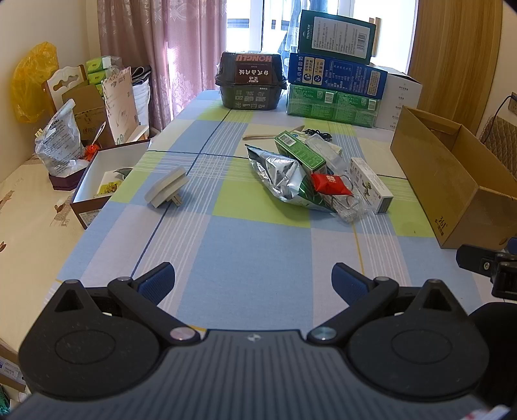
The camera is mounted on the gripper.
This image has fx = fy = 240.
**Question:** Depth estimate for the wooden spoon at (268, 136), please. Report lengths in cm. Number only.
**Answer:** 54.7

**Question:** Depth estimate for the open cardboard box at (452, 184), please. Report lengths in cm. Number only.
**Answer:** 28.6

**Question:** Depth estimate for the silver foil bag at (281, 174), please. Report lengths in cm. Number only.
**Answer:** 38.7

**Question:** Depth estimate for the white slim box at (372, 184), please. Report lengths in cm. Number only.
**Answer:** 37.0

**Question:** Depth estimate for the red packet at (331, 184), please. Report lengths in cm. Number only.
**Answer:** 34.3

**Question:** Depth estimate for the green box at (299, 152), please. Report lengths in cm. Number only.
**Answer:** 39.8

